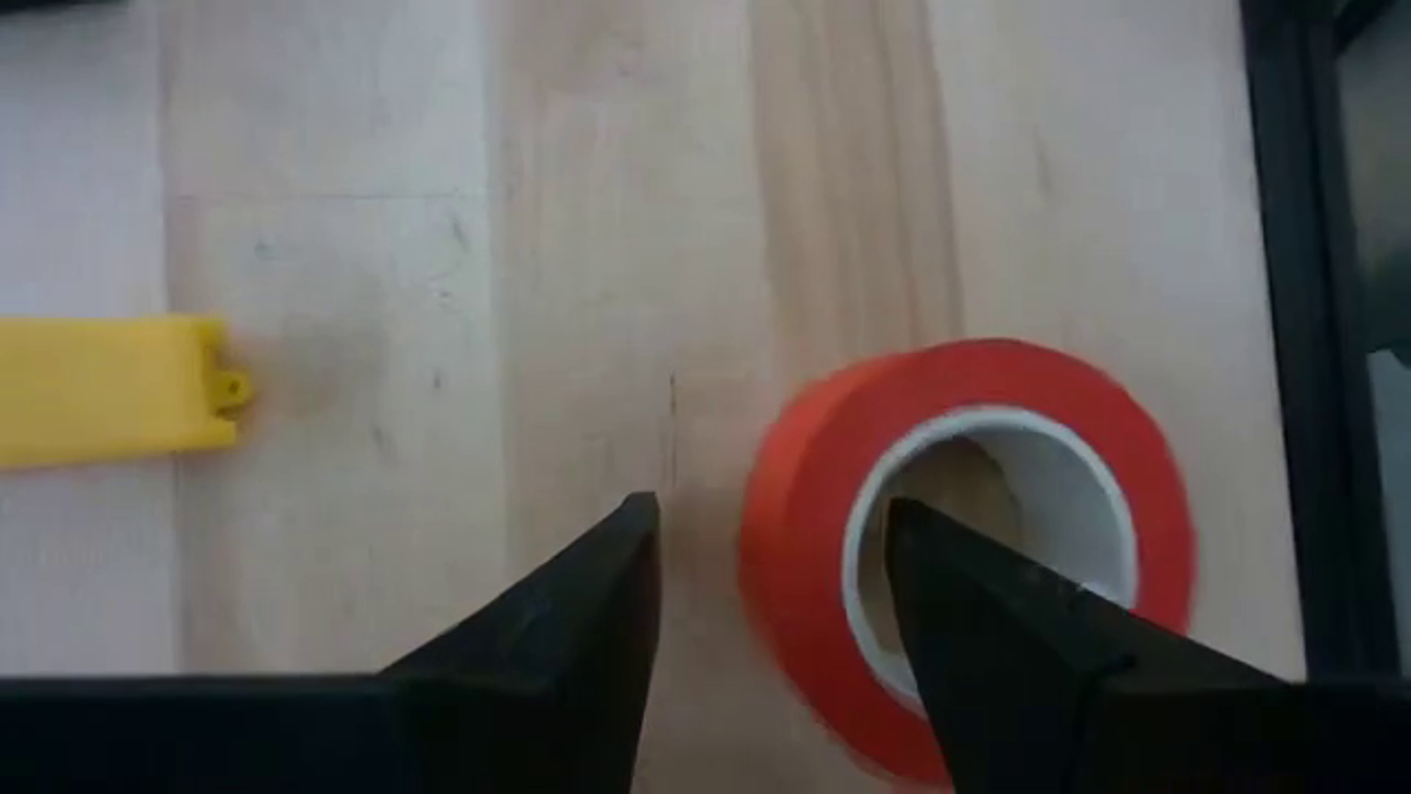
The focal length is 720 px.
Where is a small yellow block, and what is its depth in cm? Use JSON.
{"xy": [111, 395], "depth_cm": 9.0}
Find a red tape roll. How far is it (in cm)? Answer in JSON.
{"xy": [988, 376], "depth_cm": 9.9}
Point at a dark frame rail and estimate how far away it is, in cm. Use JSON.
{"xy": [1323, 331], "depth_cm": 13.8}
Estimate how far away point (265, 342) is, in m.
0.107
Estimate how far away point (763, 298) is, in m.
0.122
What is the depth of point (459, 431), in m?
0.112
